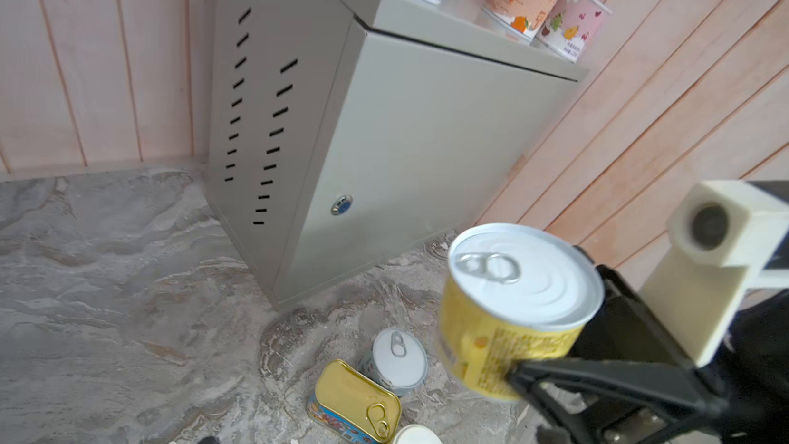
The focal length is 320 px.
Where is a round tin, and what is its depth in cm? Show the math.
Position in the image: (395, 362)
Endpoints: (372, 345), (425, 378)
Apparent span = √((425 − 372)² + (378 − 345)²) = 62 px
True span ≈ 7.6 cm
Depth = focal length × true span ÷ apparent span = 320 × 7.6 ÷ 62 = 39.2 cm
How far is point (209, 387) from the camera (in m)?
0.350
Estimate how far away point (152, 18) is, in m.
0.407
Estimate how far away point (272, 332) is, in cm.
41.6
